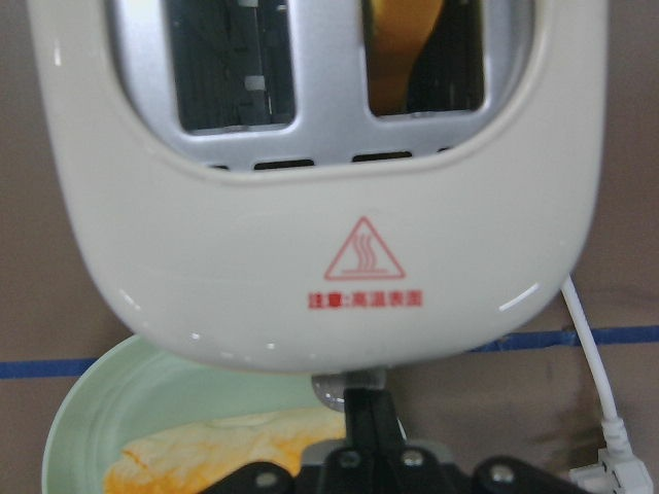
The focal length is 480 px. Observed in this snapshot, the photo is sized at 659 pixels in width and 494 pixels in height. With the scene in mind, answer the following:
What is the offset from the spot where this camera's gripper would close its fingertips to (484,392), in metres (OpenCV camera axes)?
(0.076, 0.026, 0.115)

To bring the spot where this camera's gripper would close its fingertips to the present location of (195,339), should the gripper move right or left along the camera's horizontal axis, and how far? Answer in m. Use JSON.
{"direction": "left", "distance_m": 0.043}

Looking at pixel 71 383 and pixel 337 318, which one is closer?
pixel 337 318

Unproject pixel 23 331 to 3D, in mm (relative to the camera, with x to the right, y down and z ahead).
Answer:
(-172, 47, 266)

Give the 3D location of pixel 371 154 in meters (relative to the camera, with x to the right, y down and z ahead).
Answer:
(0.009, -0.020, 0.105)

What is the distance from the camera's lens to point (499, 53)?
4.04 inches

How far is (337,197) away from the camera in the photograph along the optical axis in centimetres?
10.3

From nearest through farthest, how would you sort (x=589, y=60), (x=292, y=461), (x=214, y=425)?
(x=589, y=60) → (x=292, y=461) → (x=214, y=425)

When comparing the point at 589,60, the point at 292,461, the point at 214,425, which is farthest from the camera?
the point at 214,425

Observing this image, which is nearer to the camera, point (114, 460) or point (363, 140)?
point (363, 140)

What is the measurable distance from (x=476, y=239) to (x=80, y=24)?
0.311ft

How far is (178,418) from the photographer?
0.265 m

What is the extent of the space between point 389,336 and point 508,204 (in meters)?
0.039

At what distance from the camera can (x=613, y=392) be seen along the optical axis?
0.277 metres

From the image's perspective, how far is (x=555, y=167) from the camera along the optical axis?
104mm

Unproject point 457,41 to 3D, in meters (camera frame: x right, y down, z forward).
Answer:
(0.029, -0.048, 0.112)

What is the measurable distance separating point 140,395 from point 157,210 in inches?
7.67

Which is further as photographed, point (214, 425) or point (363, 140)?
point (214, 425)

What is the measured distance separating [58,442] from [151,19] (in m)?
0.239

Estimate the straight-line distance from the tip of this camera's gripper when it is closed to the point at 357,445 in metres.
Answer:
0.039

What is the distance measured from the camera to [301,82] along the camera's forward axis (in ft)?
0.342

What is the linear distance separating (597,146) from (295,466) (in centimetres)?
19.5

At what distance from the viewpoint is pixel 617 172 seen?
261 mm

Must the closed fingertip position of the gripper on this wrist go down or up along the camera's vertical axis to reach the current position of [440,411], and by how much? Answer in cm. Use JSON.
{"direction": "down", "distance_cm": 3.7}

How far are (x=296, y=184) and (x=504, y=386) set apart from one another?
223mm

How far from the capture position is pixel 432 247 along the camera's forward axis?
0.104 meters

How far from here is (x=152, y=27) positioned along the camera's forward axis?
102 millimetres
